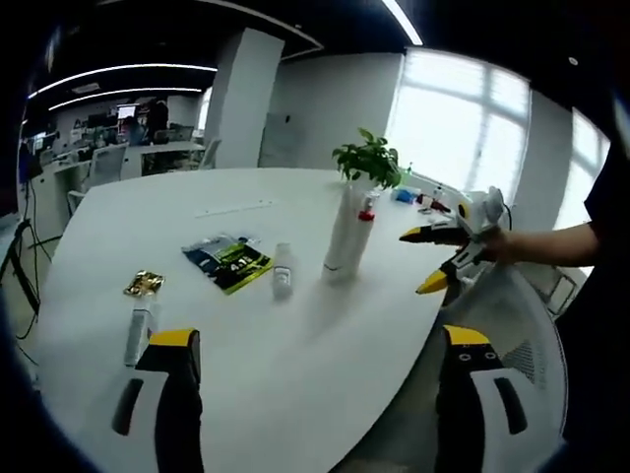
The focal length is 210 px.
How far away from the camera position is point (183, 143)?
2.34 meters

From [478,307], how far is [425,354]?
124 mm

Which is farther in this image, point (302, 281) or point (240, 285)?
point (302, 281)

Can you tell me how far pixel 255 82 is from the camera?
232.7 cm

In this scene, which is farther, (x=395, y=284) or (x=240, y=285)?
(x=395, y=284)

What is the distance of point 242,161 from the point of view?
2879 mm

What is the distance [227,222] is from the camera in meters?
0.50

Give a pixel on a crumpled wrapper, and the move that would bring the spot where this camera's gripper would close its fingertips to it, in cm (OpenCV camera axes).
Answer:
(144, 284), offset (-28.4, 2.9, 12.0)

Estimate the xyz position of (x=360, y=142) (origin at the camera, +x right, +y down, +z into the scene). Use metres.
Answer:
(0.560, -1.260, 2.585)

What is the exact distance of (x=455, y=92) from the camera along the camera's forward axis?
163.7 centimetres

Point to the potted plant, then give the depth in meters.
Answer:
(370, 160), 0.986 meters

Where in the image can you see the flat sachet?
[228,263]

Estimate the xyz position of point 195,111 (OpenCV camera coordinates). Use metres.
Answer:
(-3.683, -3.676, 4.572)

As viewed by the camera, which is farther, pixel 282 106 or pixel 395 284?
pixel 282 106

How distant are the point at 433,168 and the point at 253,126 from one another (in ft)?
8.42

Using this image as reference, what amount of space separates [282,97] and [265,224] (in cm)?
378.2

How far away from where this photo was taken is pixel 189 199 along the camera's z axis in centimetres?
58.1

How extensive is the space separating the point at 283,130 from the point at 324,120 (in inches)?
36.38

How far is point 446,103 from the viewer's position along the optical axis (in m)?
1.77

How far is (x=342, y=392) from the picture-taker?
0.19 m
